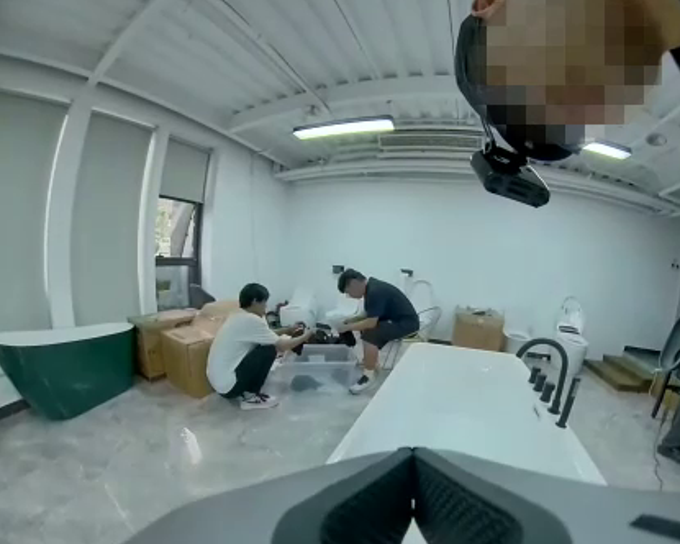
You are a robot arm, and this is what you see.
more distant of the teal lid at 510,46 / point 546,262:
can't see any teal lid
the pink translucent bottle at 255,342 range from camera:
pink translucent bottle not visible
sensor-to-point 438,177 distance:
3.4 m
pixel of the bathtub:
454,405
point 199,303 depth value:
2.7 m
